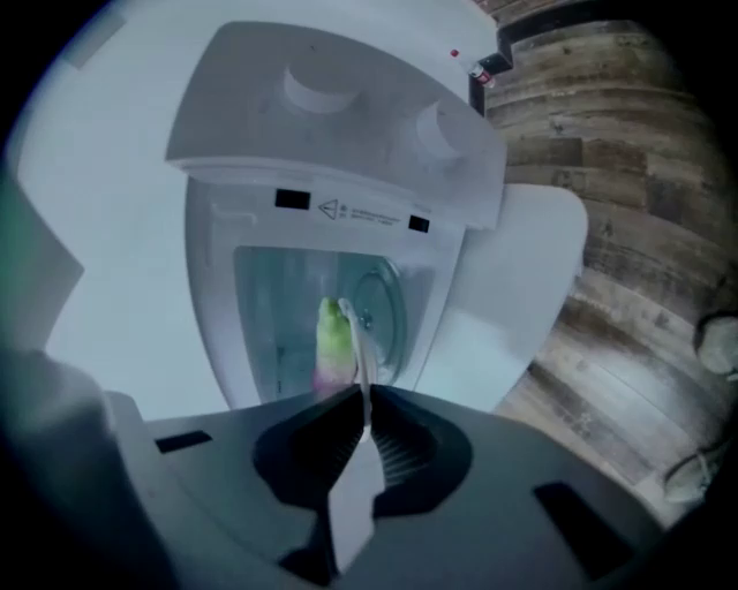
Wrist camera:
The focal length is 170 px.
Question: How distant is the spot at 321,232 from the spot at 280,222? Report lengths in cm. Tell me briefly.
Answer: Roughly 2.8cm in a straight line.

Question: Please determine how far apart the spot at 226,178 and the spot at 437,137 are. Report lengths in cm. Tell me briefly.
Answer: That's roughly 12.9cm.

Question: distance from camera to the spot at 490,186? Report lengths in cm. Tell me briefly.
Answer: Looks like 11.9cm.

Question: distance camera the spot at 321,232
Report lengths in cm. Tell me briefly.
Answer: Around 11.4cm.

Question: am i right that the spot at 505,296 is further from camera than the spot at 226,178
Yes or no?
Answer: yes

